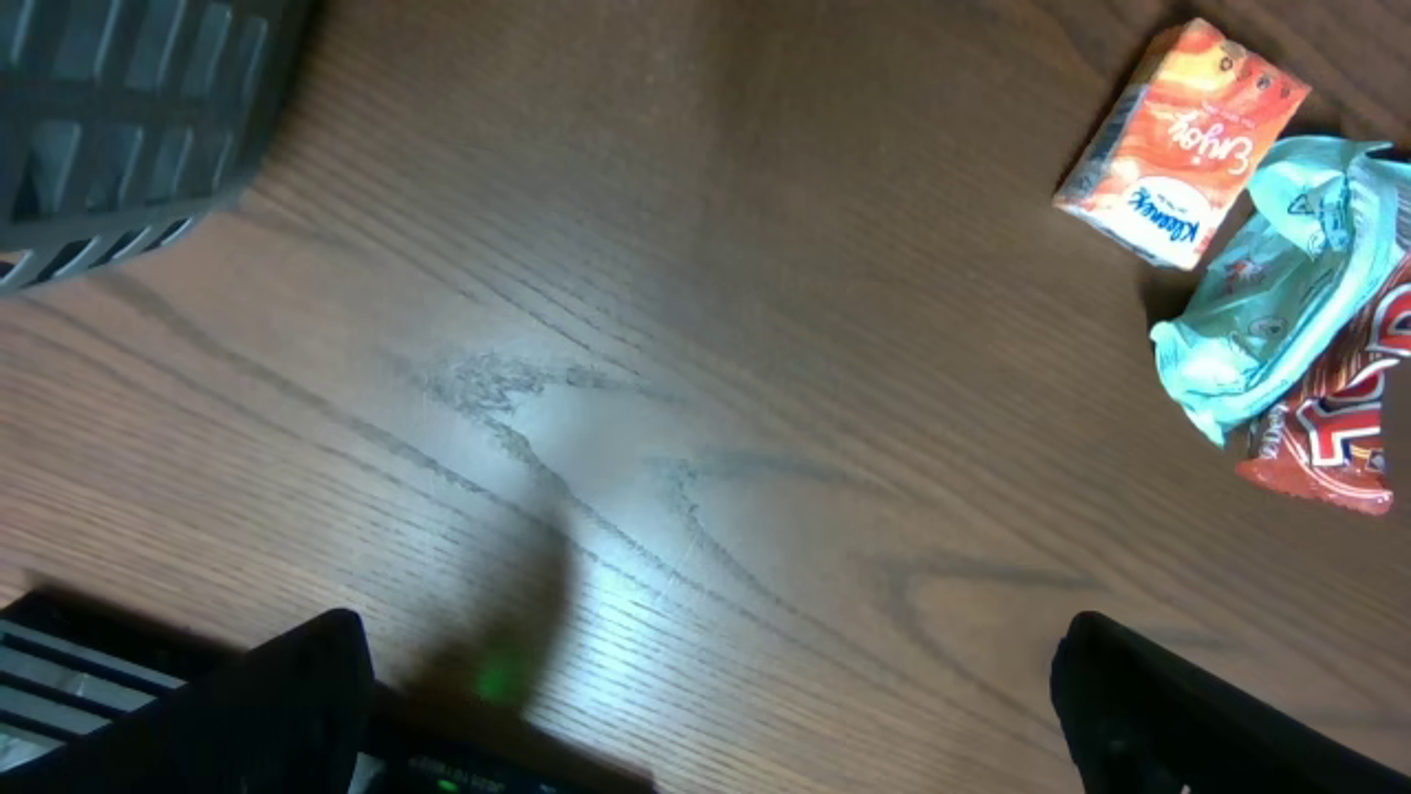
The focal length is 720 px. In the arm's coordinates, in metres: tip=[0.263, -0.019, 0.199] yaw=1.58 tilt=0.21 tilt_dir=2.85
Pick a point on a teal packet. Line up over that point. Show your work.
Teal packet: pixel (1310, 256)
Going straight down, the gripper lands at: (676, 346)
Error right in the picture ≈ 0.238 m
Error up in the picture ≈ 0.043 m
Picture right, in the arm's axes = (cos(yaw), sin(yaw)) = (cos(1.58), sin(1.58)) = (-0.009, 1.000)
Picture up, in the arm's axes = (-sin(yaw), cos(yaw)) = (-1.000, -0.009)
Move = error right · picture right + error up · picture up = 0.238 · (-0.009, 1.000) + 0.043 · (-1.000, -0.009) = (-0.045, 0.238) m
Target = tip + move = (0.263, -0.019) + (-0.045, 0.238) = (0.218, 0.219) m
Distance to move = √((-0.045)² + 0.238²) = 0.242 m
Lined up to begin with (within 0.02 m)? 0.242 ≥ 0.02, so no
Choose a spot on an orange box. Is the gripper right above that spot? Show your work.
Orange box: pixel (1207, 102)
Going straight down, the gripper lands at: (676, 346)
Error right in the picture ≈ 0.188 m
Error up in the picture ≈ 0.095 m
Picture right, in the arm's axes = (cos(yaw), sin(yaw)) = (cos(1.58), sin(1.58)) = (-0.009, 1.000)
Picture up, in the arm's axes = (-sin(yaw), cos(yaw)) = (-1.000, -0.009)
Move = error right · picture right + error up · picture up = 0.188 · (-0.009, 1.000) + 0.095 · (-1.000, -0.009) = (-0.097, 0.187) m
Target = tip + move = (0.263, -0.019) + (-0.097, 0.187) = (0.166, 0.168) m
Distance to move = √((-0.097)² + 0.187²) = 0.211 m
Lined up (within 0.02 m)? 0.211 ≥ 0.02, so no
